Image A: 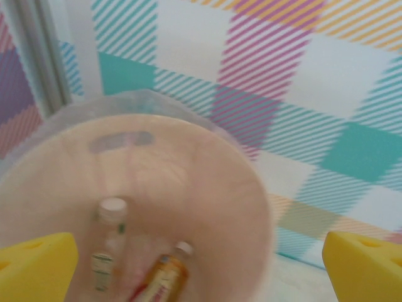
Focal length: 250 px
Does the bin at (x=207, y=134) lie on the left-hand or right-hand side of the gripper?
right
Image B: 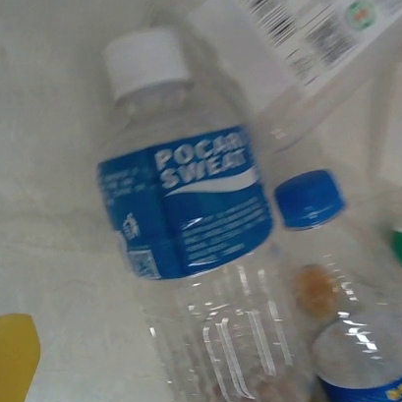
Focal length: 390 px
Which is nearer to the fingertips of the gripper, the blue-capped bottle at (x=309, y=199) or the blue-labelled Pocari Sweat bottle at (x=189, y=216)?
blue-labelled Pocari Sweat bottle
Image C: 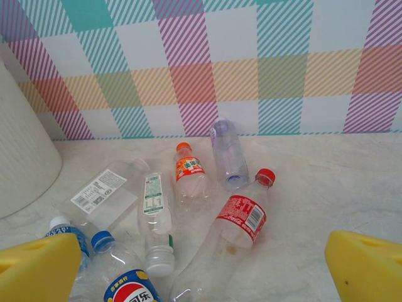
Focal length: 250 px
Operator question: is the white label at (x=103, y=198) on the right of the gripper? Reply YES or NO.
NO
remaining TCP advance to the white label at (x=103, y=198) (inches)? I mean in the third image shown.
10.5
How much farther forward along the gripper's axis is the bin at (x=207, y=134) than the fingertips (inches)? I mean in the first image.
9.2
